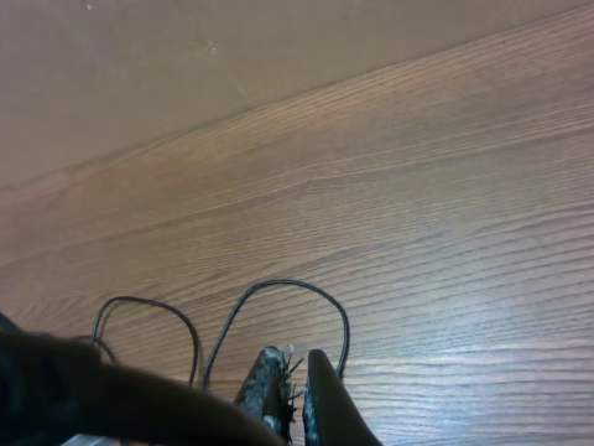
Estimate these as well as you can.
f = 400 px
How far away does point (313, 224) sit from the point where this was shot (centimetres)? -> From the lens, point (313, 224) is about 48.7 centimetres away.
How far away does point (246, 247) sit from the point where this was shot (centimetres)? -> From the lens, point (246, 247) is about 51.0 centimetres away.
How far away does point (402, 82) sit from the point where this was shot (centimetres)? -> From the lens, point (402, 82) is about 52.6 centimetres away.
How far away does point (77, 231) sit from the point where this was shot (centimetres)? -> From the lens, point (77, 231) is about 64.9 centimetres away.
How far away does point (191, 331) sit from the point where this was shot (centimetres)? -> From the lens, point (191, 331) is about 48.9 centimetres away.
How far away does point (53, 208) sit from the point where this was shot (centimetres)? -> From the lens, point (53, 208) is about 69.8 centimetres away.
